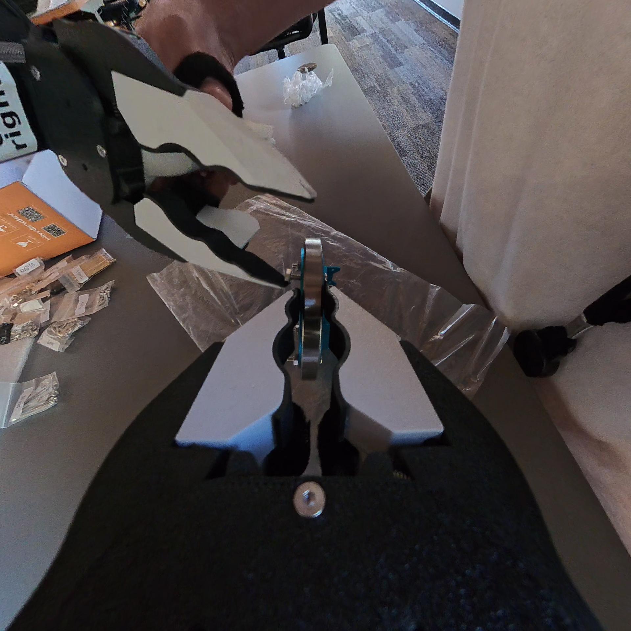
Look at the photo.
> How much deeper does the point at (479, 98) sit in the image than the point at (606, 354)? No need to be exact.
4 centimeters.
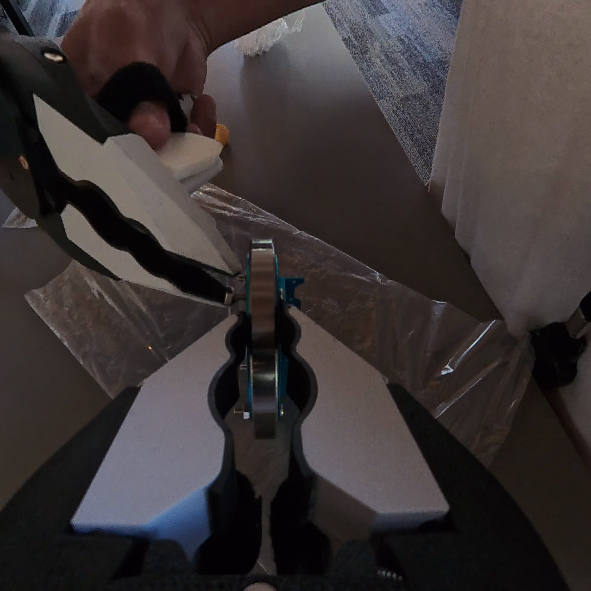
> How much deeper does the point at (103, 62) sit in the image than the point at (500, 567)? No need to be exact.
13 centimeters.
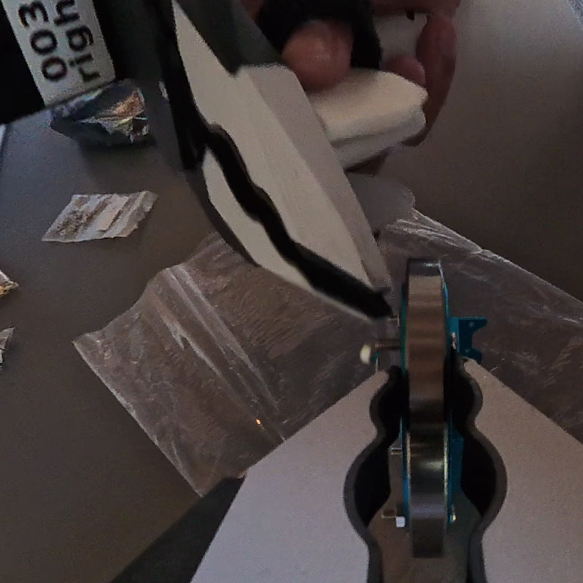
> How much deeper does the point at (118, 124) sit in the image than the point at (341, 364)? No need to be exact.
17 centimeters.
